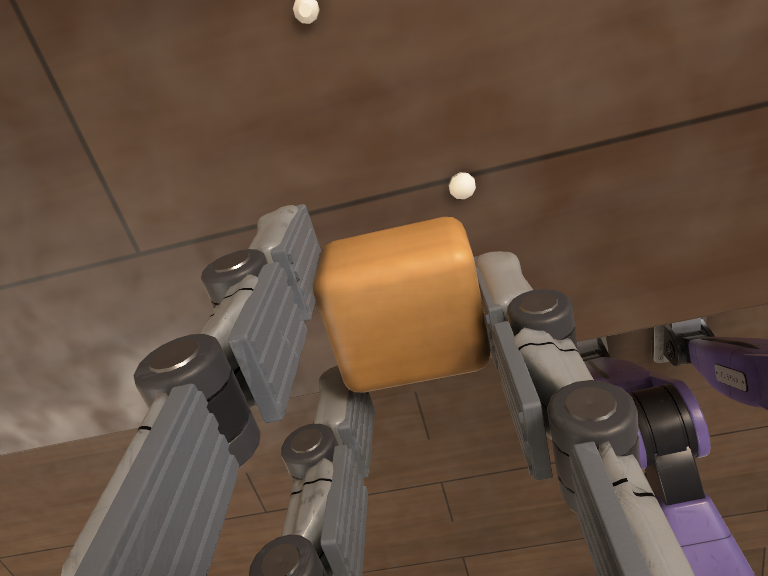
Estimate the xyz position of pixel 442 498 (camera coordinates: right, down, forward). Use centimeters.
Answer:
(14.2, 51.3, 140.7)

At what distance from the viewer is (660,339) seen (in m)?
1.152

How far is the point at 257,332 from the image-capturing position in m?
0.103

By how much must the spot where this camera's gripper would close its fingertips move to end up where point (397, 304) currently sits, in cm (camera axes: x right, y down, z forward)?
(-0.4, -1.0, -1.2)

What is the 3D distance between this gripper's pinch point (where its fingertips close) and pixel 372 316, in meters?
0.016

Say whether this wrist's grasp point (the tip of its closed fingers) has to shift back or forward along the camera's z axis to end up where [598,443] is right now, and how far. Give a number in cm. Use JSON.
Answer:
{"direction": "back", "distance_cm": 5.8}

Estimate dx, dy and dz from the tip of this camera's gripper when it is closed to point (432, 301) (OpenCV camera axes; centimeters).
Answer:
(0.5, -1.1, -1.3)

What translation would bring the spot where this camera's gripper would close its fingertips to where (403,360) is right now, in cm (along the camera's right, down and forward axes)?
(-0.2, 0.5, -0.5)

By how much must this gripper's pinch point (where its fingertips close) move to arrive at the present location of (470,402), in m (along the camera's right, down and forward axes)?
(0.182, 0.237, 1.111)

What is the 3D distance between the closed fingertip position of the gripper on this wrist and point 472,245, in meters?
0.124

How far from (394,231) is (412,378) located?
0.039 meters

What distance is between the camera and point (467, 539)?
4.843ft

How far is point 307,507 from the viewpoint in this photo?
0.135 meters

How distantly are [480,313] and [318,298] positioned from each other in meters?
0.040

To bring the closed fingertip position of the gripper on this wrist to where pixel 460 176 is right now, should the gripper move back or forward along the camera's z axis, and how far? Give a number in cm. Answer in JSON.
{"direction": "forward", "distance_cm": 9.4}

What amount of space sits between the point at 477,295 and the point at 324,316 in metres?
0.038

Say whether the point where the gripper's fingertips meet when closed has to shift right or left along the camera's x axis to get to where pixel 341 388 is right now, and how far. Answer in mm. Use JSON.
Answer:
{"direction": "left", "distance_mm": 19}

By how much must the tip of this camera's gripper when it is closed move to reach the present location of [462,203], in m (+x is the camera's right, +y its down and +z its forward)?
(0.028, -0.052, 0.105)

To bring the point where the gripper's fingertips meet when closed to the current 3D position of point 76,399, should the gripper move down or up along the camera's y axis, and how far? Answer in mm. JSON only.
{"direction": "down", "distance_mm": 47}

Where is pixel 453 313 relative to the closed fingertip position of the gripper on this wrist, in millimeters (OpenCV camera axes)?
(10, -8, -11)
